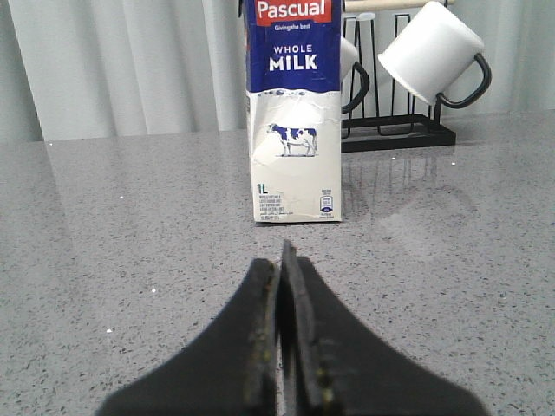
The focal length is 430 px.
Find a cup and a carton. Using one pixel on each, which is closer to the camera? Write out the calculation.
Cup: pixel (436, 47), depth ≈ 48.0 cm
Carton: pixel (293, 35), depth ≈ 30.8 cm
Compare the depths: 30.8 < 48.0
Closer to the camera: carton
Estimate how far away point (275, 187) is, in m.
0.348
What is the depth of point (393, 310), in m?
0.253
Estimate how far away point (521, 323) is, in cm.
23.7
